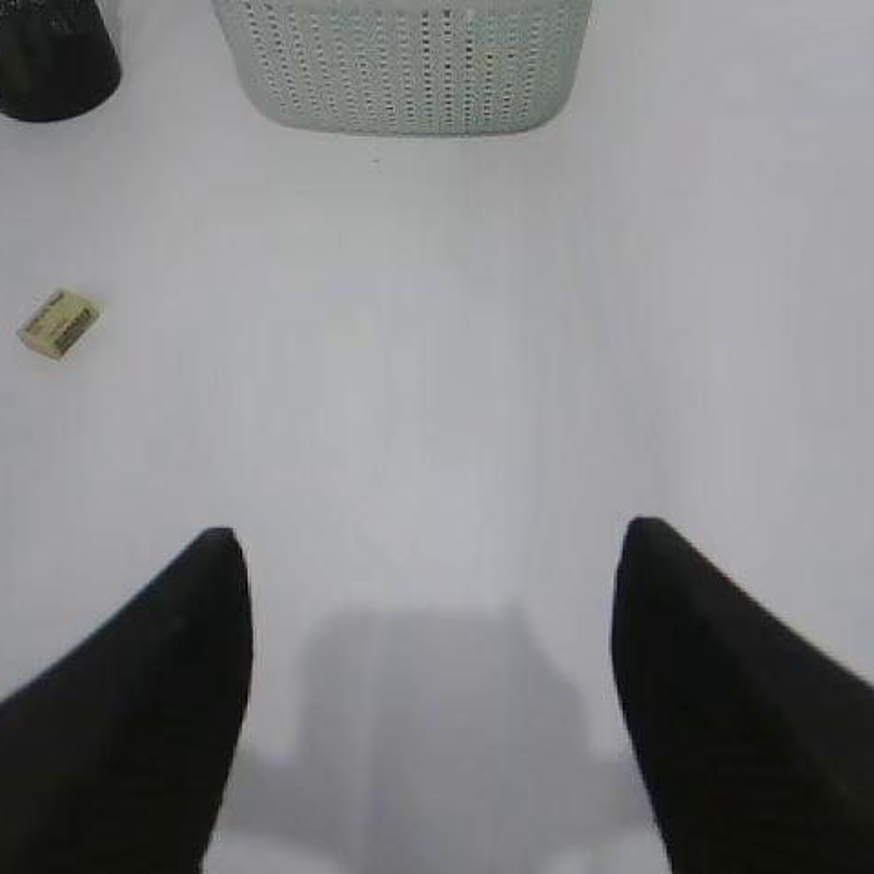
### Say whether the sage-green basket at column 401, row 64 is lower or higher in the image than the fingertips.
Higher.

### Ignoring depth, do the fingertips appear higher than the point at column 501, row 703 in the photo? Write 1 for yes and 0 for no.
1.

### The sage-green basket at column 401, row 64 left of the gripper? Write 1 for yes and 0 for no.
1

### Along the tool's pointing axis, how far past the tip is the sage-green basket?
About 16.1 in.

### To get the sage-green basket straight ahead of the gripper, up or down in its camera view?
Up.

